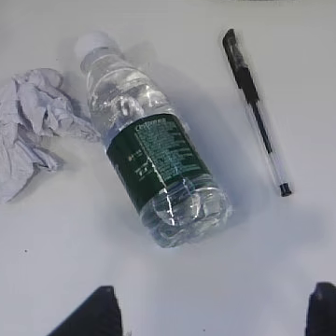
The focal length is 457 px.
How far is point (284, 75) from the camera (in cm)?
38.1
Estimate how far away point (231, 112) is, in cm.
37.8
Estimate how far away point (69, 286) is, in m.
0.356
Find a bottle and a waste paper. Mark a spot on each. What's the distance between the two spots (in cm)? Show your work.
Bottle: pixel (152, 146), depth ≈ 31.4 cm
Waste paper: pixel (27, 131), depth ≈ 36.7 cm
Difference in the image plane ≈ 10.8 cm
Depth difference = 36.7 - 31.4 = 5.3 cm
Total distance = √(difference in the image plane² + depth difference²) = √(10.8² + 5.3²) = 12.0 cm
